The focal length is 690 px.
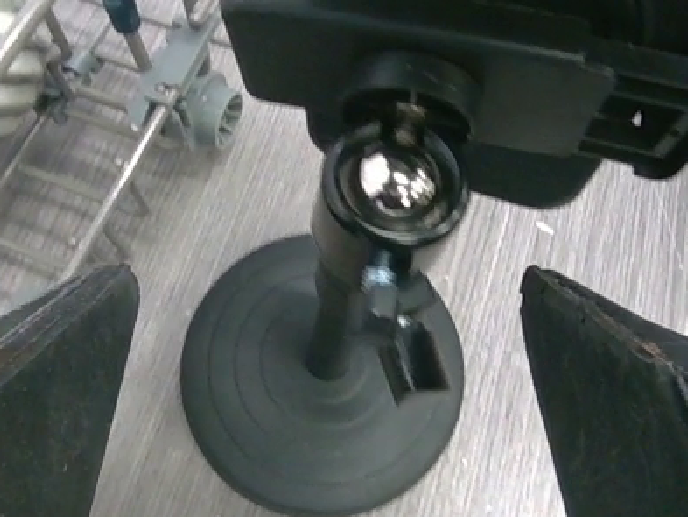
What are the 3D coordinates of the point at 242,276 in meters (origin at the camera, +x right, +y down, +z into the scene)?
(-0.041, 0.007, 0.278)

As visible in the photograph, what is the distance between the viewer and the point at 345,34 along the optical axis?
0.12m

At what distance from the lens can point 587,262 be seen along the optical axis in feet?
1.02

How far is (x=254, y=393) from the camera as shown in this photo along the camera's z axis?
264 millimetres

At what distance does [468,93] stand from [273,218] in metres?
0.19

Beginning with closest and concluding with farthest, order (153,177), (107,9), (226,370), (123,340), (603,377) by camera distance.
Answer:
(603,377) → (123,340) → (107,9) → (226,370) → (153,177)

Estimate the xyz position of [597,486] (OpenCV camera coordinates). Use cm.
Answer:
(4.0, 3.6, 11.1)

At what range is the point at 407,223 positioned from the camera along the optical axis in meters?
0.12

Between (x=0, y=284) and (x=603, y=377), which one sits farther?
(x=0, y=284)

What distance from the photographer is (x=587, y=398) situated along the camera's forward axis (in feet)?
0.38

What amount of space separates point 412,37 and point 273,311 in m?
0.17

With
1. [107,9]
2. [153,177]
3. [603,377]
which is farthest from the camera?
[153,177]

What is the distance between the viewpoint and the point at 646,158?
13.2 centimetres

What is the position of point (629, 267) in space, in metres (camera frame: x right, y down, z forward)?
(0.129, 0.004, 0.313)

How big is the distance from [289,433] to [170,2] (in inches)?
8.53

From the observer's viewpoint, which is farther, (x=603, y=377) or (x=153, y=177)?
(x=153, y=177)

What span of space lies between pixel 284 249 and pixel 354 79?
169 millimetres

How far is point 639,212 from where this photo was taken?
1.059 ft

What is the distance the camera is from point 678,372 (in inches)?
3.49

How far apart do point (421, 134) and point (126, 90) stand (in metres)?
0.23

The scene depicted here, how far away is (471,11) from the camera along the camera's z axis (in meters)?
0.11

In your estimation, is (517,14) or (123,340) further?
(123,340)
